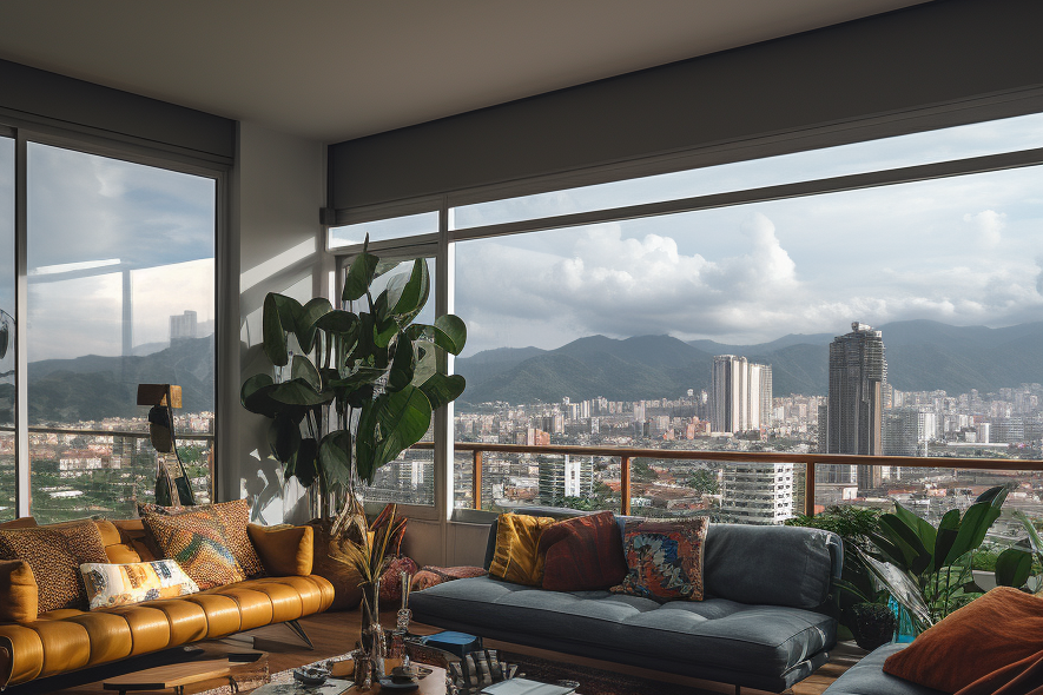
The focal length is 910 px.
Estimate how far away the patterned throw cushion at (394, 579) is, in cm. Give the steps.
Edge pixels: (408, 557), (382, 609)
Physical size: about 38.2 cm
Size in pixels = sqrt((408 - 382)^2 + (609 - 557)^2) = 58 px
Depth = focal length * physical size / size in pixels = 910 * 38.2 / 58 = 599.3 cm
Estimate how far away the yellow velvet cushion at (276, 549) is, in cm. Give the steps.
Edge pixels: (247, 531), (313, 531)
Physical size: about 38.0 cm
Size in pixels = 313 - 247 = 66 px
Depth = focal length * physical size / size in pixels = 910 * 38.0 / 66 = 523.9 cm
